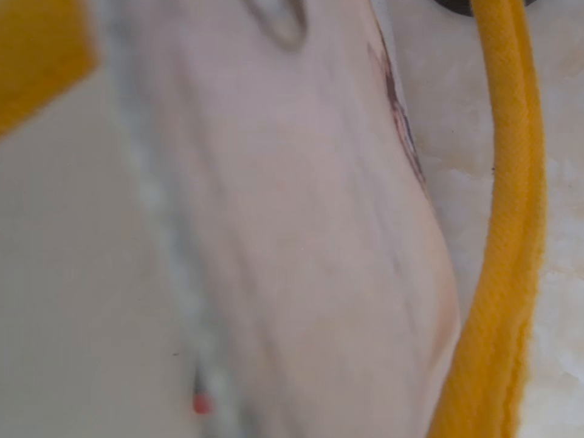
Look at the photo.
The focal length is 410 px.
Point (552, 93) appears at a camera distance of 24.4 centimeters.
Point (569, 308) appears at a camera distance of 22.1 centimeters.
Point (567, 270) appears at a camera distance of 22.5 centimeters.
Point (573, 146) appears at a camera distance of 23.4 centimeters.
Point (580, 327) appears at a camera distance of 21.7 centimeters.
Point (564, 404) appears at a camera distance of 21.4 centimeters.
